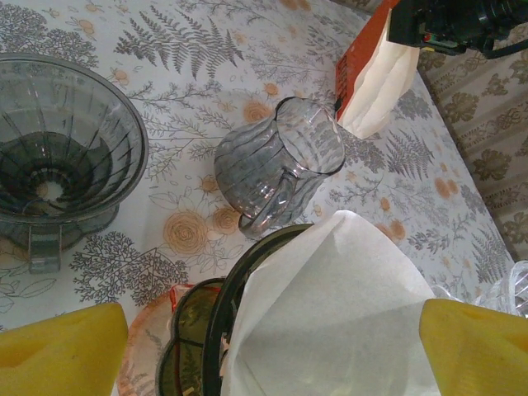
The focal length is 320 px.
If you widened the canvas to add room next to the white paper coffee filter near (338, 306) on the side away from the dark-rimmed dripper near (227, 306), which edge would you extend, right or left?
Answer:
right
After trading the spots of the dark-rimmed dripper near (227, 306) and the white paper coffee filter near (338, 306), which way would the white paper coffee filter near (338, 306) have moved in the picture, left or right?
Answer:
left
